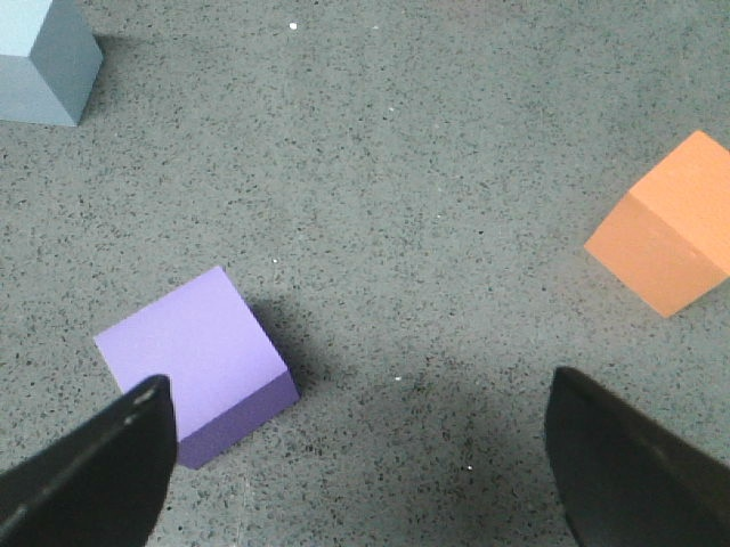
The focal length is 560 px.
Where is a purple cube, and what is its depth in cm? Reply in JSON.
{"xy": [199, 336], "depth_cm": 24.2}
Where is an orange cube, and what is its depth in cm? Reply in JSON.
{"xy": [663, 242], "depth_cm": 28.0}
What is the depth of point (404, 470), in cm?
27.7
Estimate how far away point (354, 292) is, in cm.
31.5
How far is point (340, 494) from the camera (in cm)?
27.1
